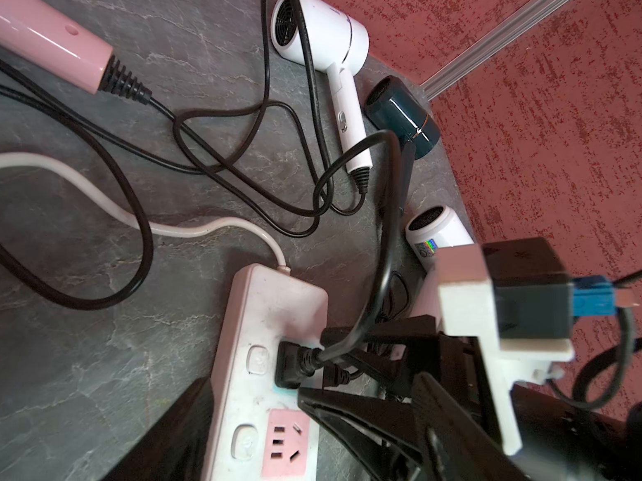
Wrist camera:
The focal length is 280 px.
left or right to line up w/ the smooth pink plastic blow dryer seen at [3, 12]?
Left
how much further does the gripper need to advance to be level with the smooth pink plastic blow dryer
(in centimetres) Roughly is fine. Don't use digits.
Twelve centimetres
